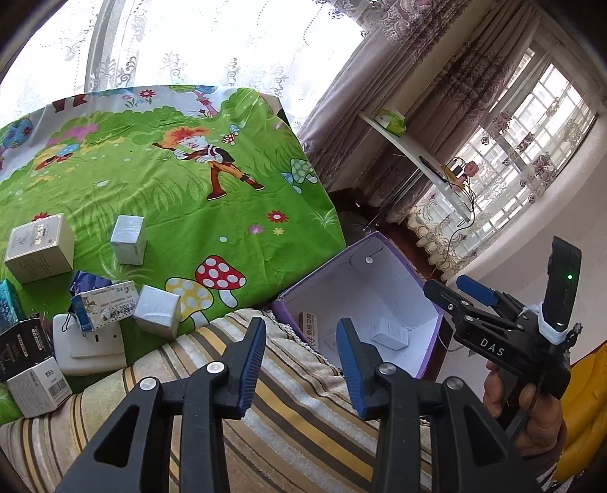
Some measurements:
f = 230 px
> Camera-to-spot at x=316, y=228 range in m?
Its depth is about 0.399 m.
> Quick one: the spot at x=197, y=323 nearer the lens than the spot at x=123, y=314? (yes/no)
No.
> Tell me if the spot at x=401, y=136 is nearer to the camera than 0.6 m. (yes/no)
No.
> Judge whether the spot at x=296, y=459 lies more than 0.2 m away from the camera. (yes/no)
No.
